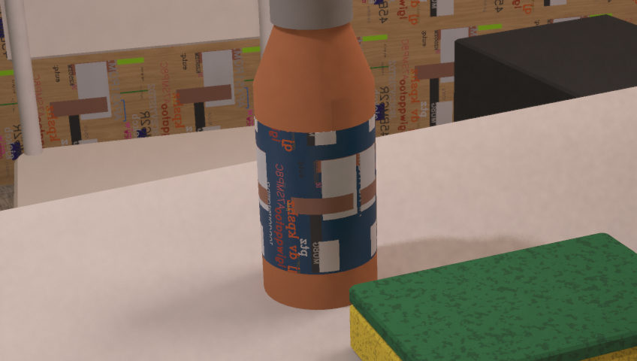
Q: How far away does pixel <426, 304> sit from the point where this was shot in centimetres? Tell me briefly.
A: The range from the camera to pixel <426, 304> is 40.7 centimeters.
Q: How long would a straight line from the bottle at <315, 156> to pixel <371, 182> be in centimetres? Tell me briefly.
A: The Euclidean distance from the bottle at <315, 156> to pixel <371, 182> measures 2.9 centimeters.
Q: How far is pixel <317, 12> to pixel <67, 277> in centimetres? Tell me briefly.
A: Pixel <317, 12> and pixel <67, 277> are 15.6 centimeters apart.
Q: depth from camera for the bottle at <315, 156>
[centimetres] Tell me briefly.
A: Measured from the camera, the bottle at <315, 156> is 43.4 centimeters away.
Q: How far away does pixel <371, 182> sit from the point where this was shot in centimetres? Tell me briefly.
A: The z-distance from the camera to pixel <371, 182> is 45.2 centimeters.
